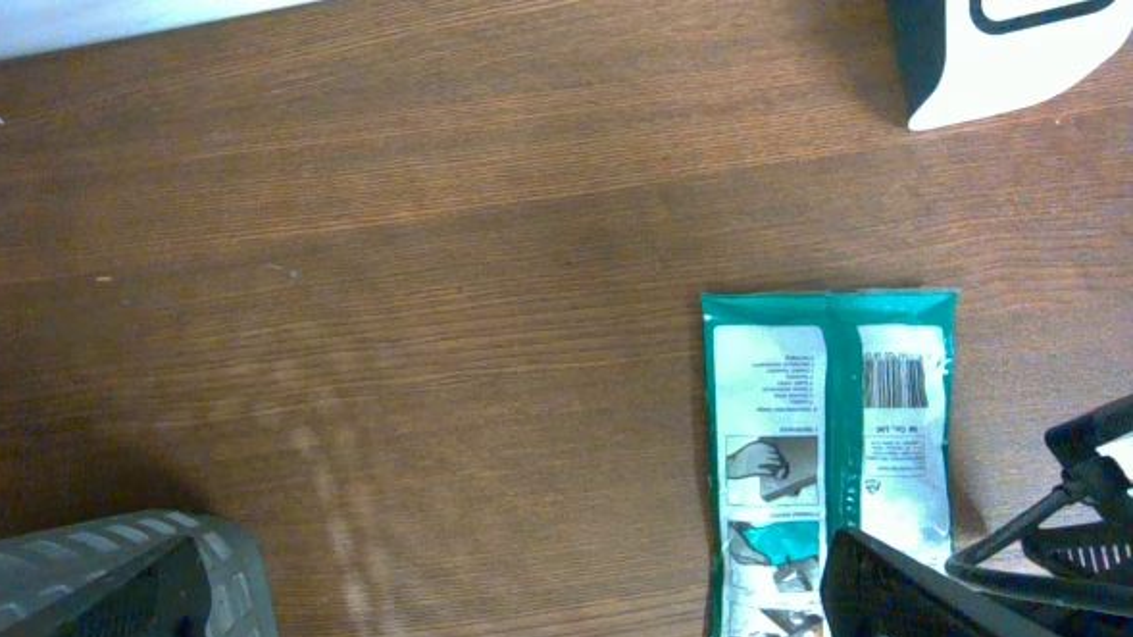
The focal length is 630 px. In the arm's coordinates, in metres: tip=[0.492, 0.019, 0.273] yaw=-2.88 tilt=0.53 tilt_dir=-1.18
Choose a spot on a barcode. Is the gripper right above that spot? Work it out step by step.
Barcode: at (895, 376)
Spot straight below the gripper: (553, 434)
Gap right in the picture ≈ 0.191 m
Gap up in the picture ≈ 0.036 m
Picture right, in the arm's axes = (cos(yaw), sin(yaw)) = (cos(-2.88), sin(-2.88)) = (-0.966, -0.259)
Picture up, in the arm's axes = (-sin(yaw), cos(yaw)) = (0.259, -0.966)
Move = gap right × picture right + gap up × picture up = 0.191 × (-0.966, -0.259) + 0.036 × (0.259, -0.966) = (-0.175, -0.084) m
Goal = tip + move = (0.492, 0.019) + (-0.175, -0.084) = (0.317, -0.065) m
Length of the move = √((-0.175)² + (-0.084)²) = 0.194 m
Lined up (within 0.02 m)? 0.194 ≥ 0.02, so no
